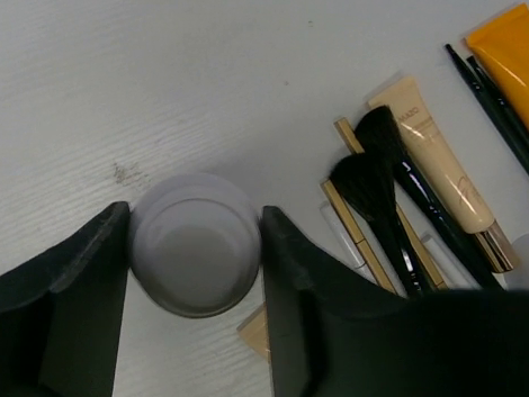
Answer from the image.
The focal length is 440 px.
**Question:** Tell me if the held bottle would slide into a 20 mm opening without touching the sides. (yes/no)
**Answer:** no

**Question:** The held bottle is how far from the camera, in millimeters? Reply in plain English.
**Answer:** The depth is 122 mm.

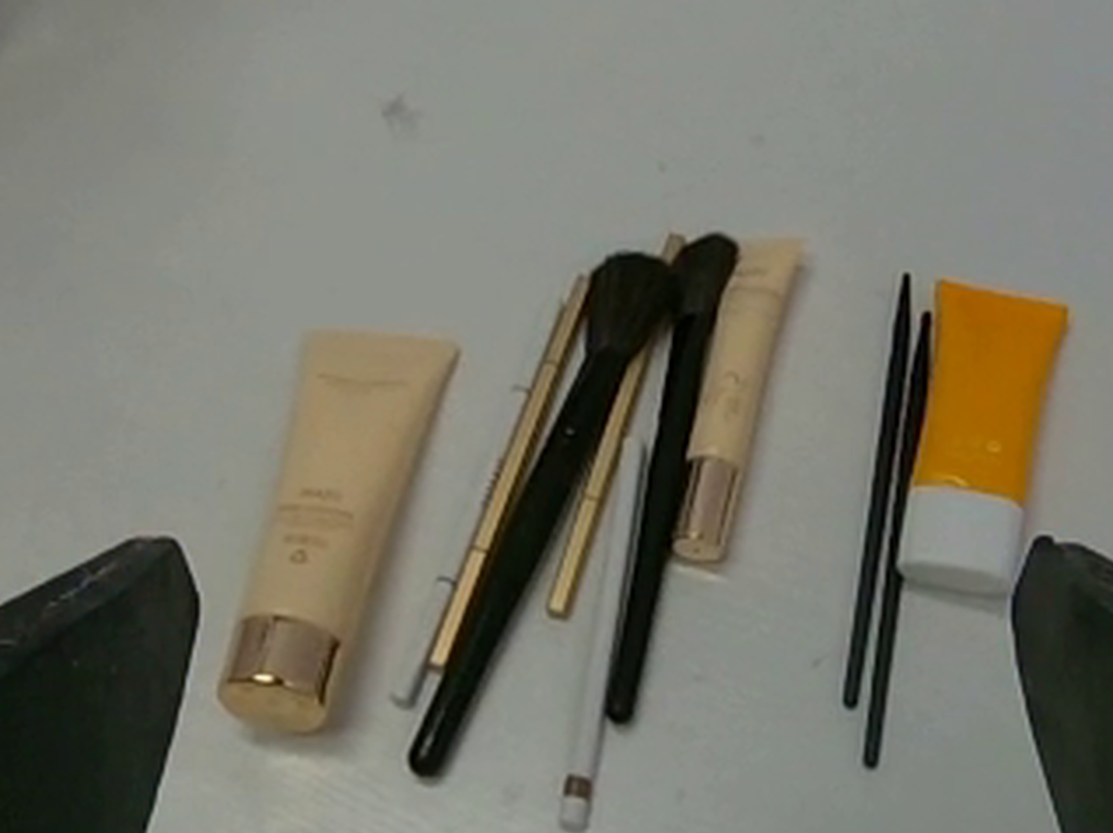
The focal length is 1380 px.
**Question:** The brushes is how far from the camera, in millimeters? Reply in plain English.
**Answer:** The depth is 431 mm.

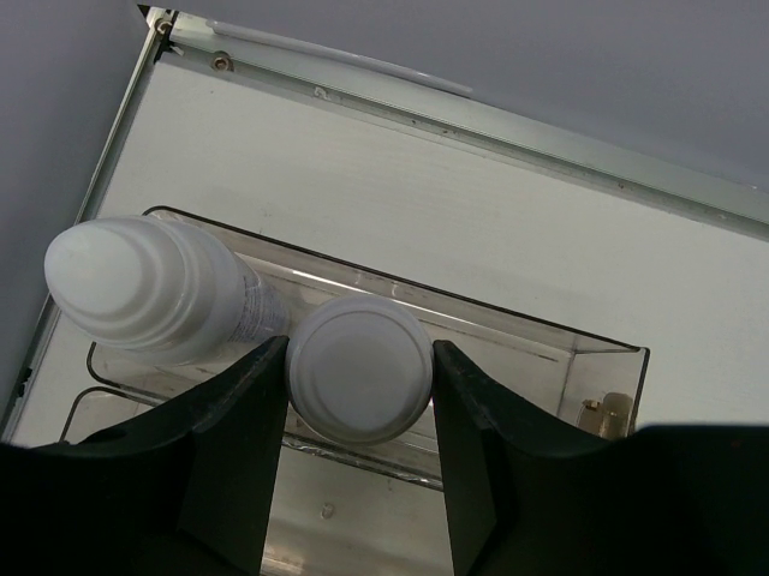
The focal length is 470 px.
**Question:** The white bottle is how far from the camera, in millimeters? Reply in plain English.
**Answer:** The depth is 124 mm.

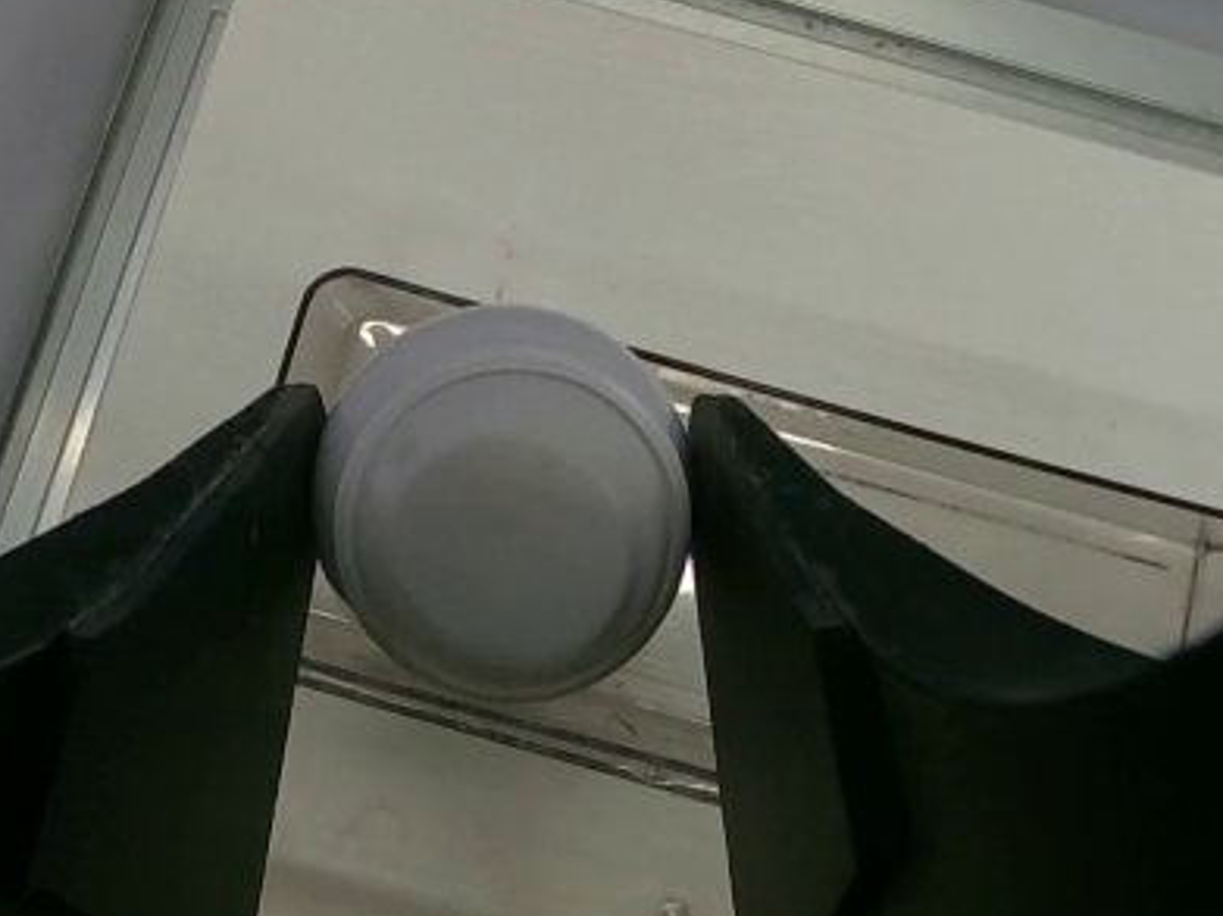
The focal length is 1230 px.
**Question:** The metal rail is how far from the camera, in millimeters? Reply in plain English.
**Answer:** The depth is 341 mm.

